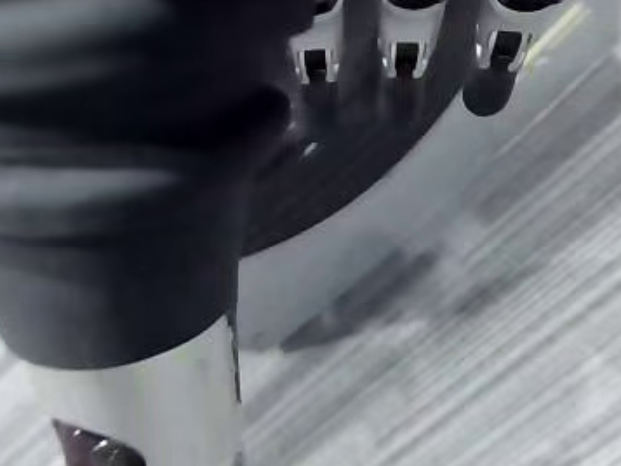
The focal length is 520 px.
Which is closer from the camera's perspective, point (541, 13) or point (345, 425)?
point (541, 13)

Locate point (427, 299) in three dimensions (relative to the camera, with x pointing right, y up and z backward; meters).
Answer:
(0.137, -0.079, -0.614)

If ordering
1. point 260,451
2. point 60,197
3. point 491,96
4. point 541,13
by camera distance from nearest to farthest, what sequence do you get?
point 60,197, point 541,13, point 491,96, point 260,451

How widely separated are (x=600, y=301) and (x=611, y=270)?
0.112 feet

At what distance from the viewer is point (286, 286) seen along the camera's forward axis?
0.575 metres

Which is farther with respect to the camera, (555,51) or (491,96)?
(555,51)

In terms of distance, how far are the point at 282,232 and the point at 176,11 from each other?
1.466ft

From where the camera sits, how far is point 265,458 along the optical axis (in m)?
0.659

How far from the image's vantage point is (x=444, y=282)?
60.9 cm

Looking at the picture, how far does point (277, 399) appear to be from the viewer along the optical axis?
2.216ft

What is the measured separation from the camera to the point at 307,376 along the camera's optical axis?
663 mm

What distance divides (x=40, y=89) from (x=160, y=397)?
3.3 centimetres

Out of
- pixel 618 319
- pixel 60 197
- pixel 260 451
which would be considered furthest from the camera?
pixel 260 451

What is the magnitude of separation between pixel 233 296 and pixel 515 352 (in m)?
0.546

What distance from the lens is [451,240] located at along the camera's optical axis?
620mm

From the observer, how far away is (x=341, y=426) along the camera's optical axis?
0.621 metres

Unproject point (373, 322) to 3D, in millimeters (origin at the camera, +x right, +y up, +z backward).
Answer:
(76, -109, -641)

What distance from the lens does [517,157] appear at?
61.0 centimetres

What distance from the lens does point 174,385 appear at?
0.196 feet

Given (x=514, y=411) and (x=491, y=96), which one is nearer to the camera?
(x=491, y=96)

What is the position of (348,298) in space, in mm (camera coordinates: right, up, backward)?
(48, -82, -667)

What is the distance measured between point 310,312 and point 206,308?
599 mm

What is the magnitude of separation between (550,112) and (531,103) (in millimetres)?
49
